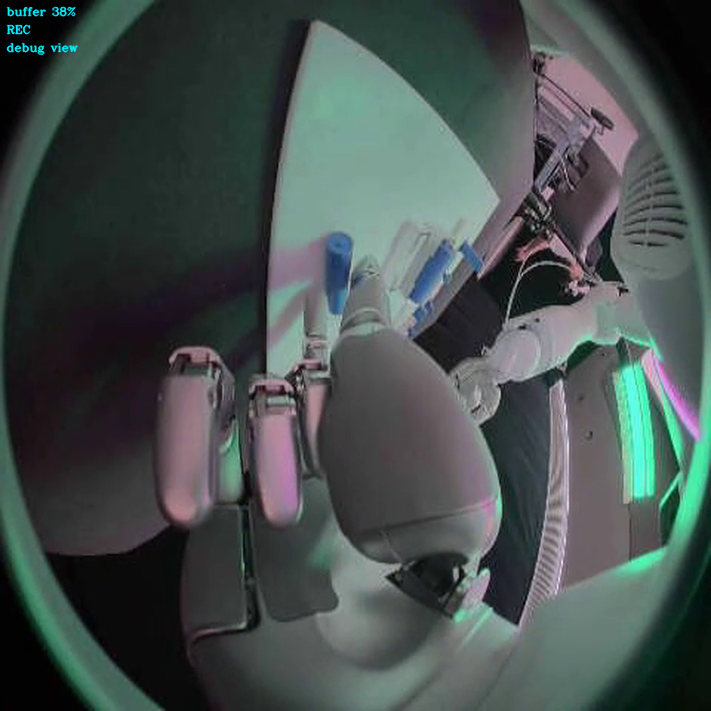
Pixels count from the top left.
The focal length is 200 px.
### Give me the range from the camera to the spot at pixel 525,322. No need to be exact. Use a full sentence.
The distance between the lens and the spot at pixel 525,322 is 33 cm.

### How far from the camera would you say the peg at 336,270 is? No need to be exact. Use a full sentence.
The peg at 336,270 lies at roughly 10 cm from the camera.

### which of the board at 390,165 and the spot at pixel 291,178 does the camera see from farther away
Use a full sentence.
Of the board at 390,165 and the spot at pixel 291,178, the one farther from the camera is the board at 390,165.

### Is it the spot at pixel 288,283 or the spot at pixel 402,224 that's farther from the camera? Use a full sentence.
Given the spot at pixel 288,283 and the spot at pixel 402,224, the farther one from the lens is the spot at pixel 402,224.

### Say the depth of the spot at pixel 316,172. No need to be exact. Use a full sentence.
The camera sees the spot at pixel 316,172 at a depth of 7 cm.

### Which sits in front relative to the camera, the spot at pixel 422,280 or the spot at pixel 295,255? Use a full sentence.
Of the spot at pixel 422,280 and the spot at pixel 295,255, the one in front from the camera's view is the spot at pixel 295,255.

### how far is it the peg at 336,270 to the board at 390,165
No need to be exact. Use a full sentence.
The distance separating the peg at 336,270 and the board at 390,165 is roughly 6 cm.

